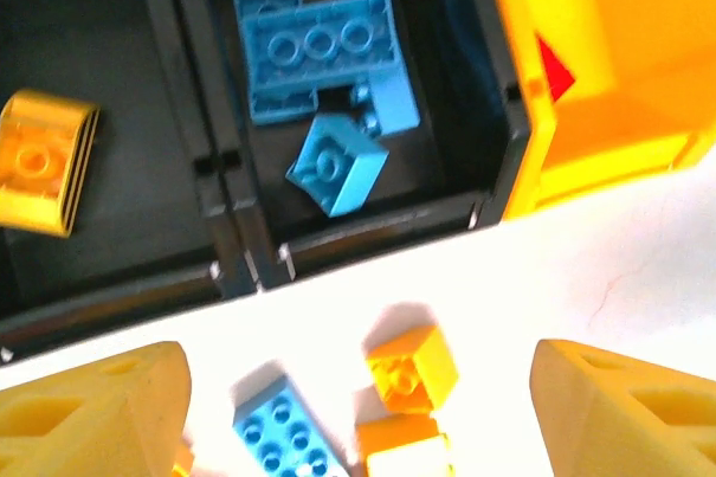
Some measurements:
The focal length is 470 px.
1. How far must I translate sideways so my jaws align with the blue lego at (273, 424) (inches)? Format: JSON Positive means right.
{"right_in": -1.6}
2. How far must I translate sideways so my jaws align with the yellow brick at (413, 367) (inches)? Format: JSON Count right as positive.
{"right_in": 1.1}
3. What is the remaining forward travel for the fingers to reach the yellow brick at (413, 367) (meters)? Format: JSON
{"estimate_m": 0.099}
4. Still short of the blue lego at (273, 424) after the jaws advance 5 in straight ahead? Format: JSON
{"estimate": false}
